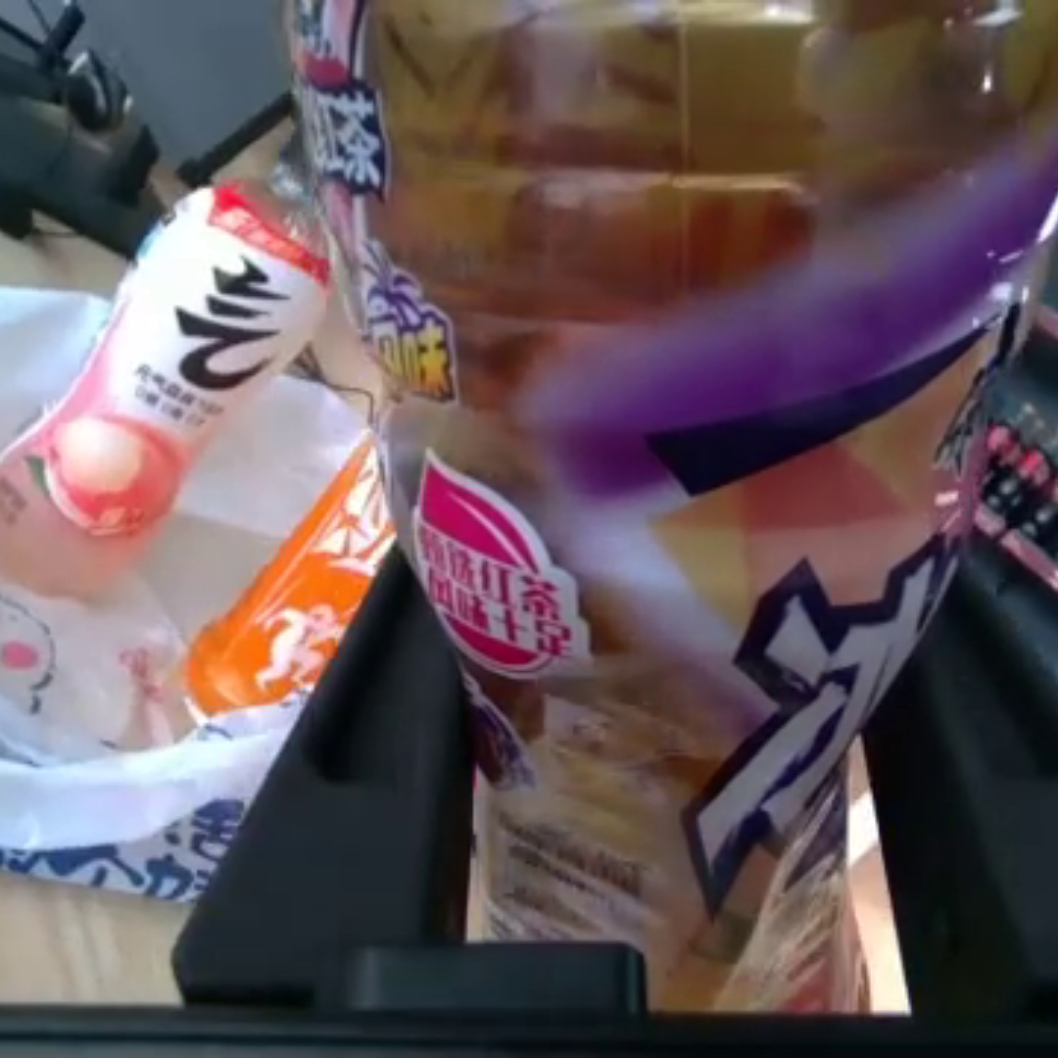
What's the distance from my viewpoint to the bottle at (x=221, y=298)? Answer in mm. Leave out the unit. 351
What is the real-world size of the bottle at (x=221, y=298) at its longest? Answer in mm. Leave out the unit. 189
